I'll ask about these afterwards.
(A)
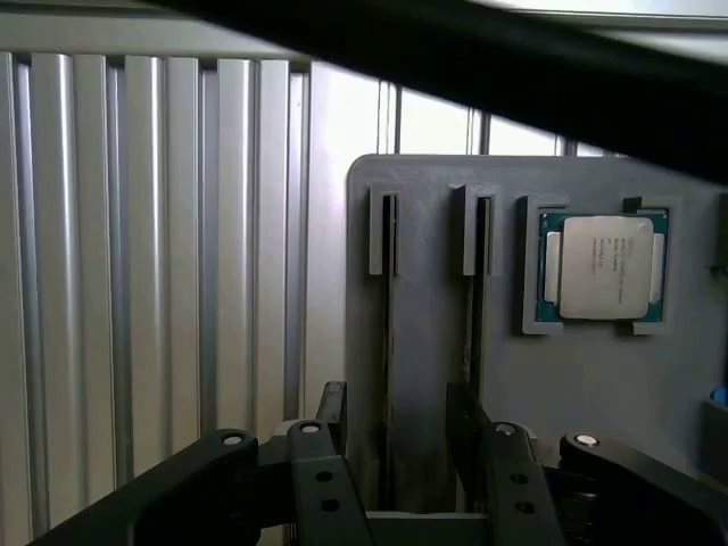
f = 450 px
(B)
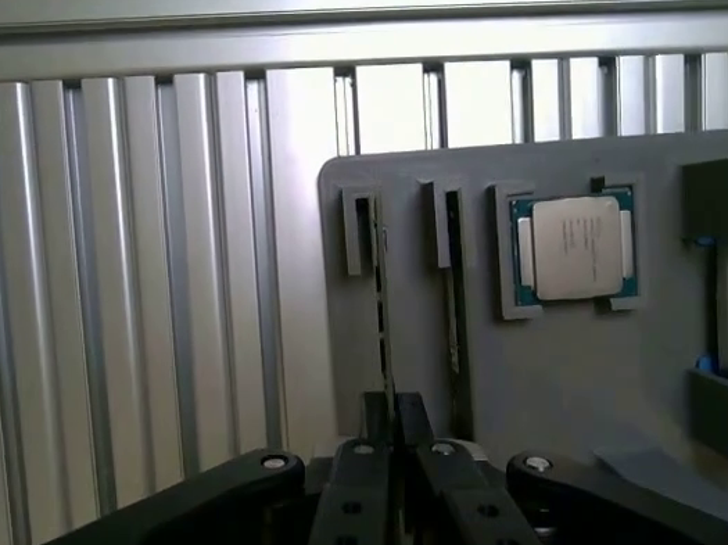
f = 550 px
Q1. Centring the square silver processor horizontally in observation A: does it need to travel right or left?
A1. Left.

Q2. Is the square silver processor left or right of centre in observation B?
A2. Right.

